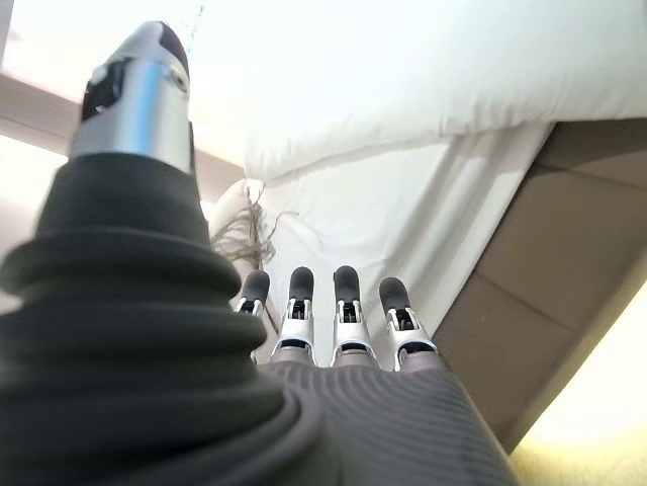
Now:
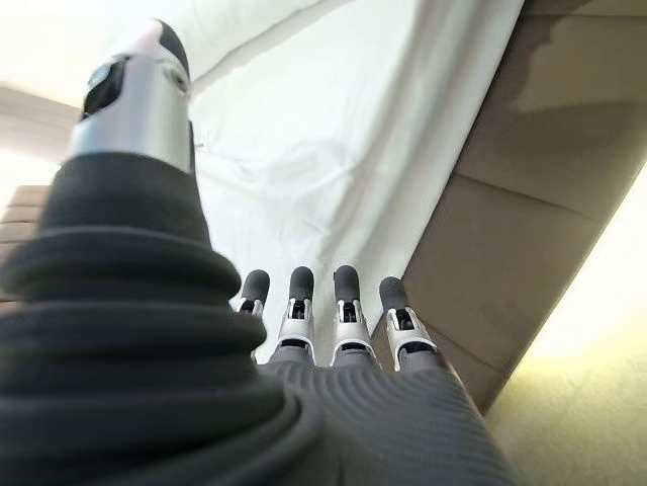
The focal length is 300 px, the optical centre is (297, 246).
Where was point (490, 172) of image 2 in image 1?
[502, 277]
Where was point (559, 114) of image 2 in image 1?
[556, 244]
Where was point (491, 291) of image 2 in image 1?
[492, 373]
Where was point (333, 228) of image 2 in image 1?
[370, 296]
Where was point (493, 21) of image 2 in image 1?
[507, 170]
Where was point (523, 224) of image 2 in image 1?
[521, 323]
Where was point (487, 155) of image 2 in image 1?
[501, 263]
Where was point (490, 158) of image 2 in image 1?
[503, 266]
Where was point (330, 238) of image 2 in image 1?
[367, 303]
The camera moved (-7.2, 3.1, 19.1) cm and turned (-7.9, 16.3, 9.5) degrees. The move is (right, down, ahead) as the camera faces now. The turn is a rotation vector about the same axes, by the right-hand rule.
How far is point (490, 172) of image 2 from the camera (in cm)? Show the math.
In image 1: (502, 277)
Lens distortion: small
Corrected for the turn = (502, 277) rotated by (7.9, -16.3, -9.5) degrees = (394, 211)
Parallax in x = 394 - 490 = -96 px
Pixels from centre = 394 - 297 = 97 px
Depth = (focal length * move right - pixels from centre * move ahead) / parallax = (300 * (-7.2) - 97 * 19.1) / (-96) = (-2160 - 1852.7) / (-96) = -4012.7 / (-96) = 41.8 cm
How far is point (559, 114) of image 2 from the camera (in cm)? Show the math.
In image 1: (556, 244)
Lens distortion: small
Corrected for the turn = (556, 244) rotated by (7.9, -16.3, -9.5) degrees = (431, 176)
Parallax in x = 431 - 559 = -128 px
Pixels from centre = 431 - 297 = 134 px
Depth = (focal length * move right - pixels from centre * move ahead) / parallax = (300 * (-7.2) - 134 * 19.1) / (-128) = (-2160 - 2559.4) / (-128) = -4719.4 / (-128) = 36.9 cm
